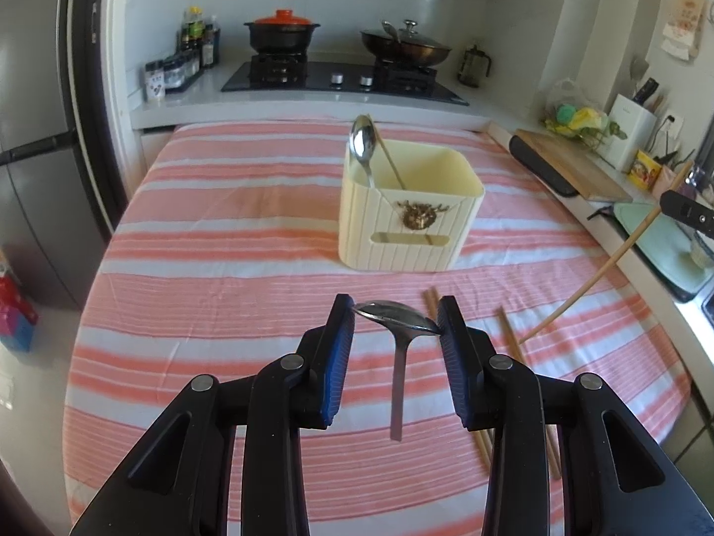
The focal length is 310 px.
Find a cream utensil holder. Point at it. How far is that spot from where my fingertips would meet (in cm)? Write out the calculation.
Where the fingertips would meet: pixel (393, 305), depth ≈ 13.1 cm
Cream utensil holder: pixel (381, 236), depth ≈ 35.8 cm
Ahead = object depth - fingertip depth = 35.8 - 13.1 = 22.7 cm
Right of the fingertips ≈ -1.4 cm
Down from the fingertips ≈ -2.2 cm
Distance = sqrt(ahead^2 + right^2 + down^2) = sqrt(22.7^2 + (-1.4)^2 + (-2.2)^2) = 22.8 cm
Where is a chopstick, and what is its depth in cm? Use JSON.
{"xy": [510, 337], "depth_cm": 34.3}
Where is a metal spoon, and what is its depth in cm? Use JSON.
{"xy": [400, 319], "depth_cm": 11.3}
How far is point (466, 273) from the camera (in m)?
0.415
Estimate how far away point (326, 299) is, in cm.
33.9
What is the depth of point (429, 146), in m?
0.422
